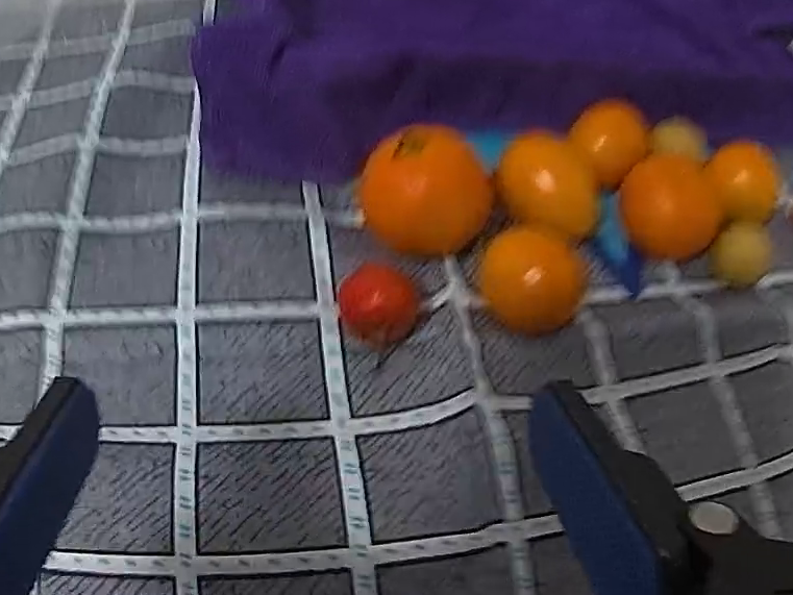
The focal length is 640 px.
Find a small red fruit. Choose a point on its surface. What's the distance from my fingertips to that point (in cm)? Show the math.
Where the fingertips would meet: at (312, 382), depth ≈ 13.1 cm
Small red fruit: at (373, 299), depth ≈ 17.8 cm
Forward = object depth - fingertip depth = 17.8 - 13.1 = 4.7 cm
Right of the fingertips ≈ 1.7 cm
Down from the fingertips ≈ -1.1 cm
Distance = √(forward² + right² + down²) = √(4.7² + 1.7² + (-1.1)²) = 5.1 cm
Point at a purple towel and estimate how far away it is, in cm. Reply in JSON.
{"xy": [385, 7], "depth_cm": 30.4}
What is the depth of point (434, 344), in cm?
18.1
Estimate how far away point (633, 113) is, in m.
0.221
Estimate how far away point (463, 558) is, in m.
0.138
